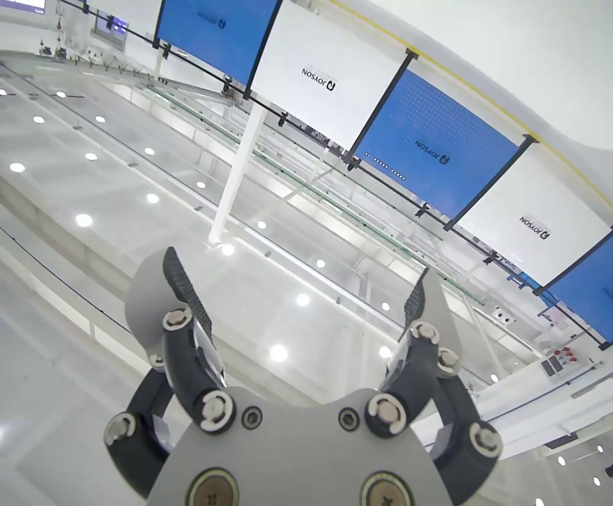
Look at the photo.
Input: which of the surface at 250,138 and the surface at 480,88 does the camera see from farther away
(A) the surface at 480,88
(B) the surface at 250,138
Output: (B)
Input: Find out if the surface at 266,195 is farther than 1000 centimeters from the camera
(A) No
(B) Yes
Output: (A)
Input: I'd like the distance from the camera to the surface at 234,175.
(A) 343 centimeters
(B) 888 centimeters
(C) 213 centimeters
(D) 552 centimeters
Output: (A)
